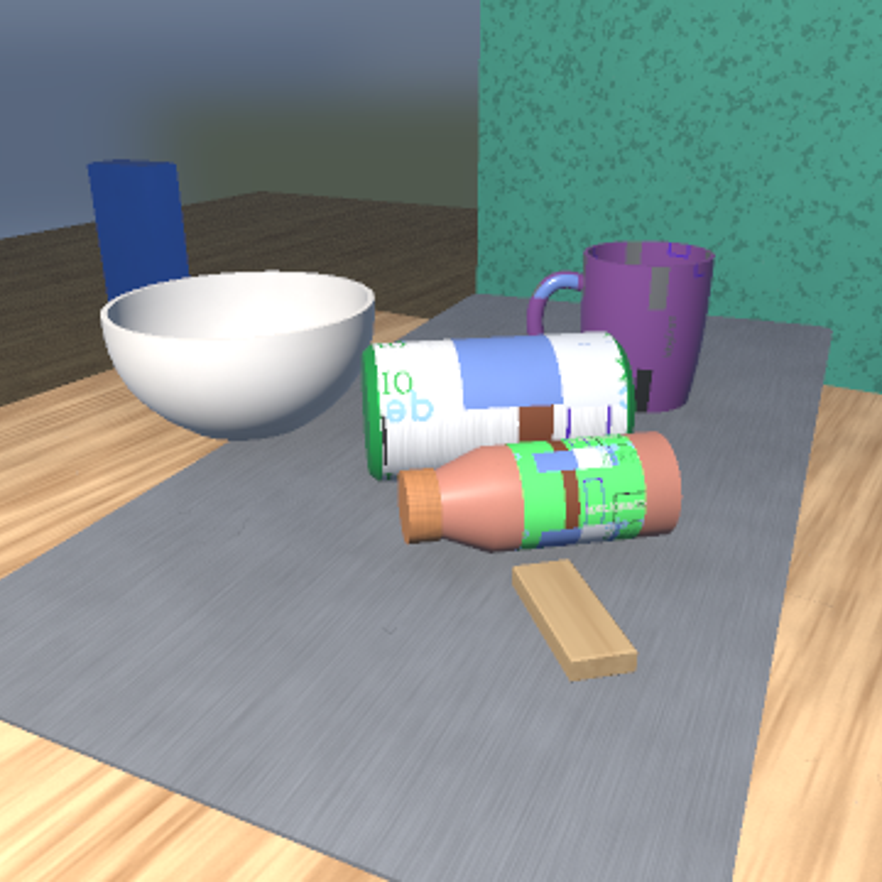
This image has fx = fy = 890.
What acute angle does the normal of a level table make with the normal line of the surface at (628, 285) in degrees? 90 degrees
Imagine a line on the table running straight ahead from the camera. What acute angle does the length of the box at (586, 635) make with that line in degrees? 14 degrees
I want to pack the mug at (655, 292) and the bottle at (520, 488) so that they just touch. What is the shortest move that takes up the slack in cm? 11.3cm
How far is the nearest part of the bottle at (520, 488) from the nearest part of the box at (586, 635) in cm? 1.1cm
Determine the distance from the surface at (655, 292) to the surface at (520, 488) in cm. 18.4cm
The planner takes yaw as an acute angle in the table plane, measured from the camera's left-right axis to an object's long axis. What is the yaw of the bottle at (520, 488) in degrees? 12 degrees
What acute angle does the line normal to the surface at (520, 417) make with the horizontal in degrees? 11 degrees
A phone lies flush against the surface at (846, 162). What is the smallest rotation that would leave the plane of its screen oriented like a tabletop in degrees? 90 degrees
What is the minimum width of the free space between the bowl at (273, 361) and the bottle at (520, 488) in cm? 9.9cm
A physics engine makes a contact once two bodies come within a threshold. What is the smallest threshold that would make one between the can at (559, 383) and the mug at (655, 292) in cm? 3.9cm
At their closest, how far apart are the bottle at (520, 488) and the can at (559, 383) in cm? 1.7cm
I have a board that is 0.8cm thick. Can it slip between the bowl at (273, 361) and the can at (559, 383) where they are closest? yes
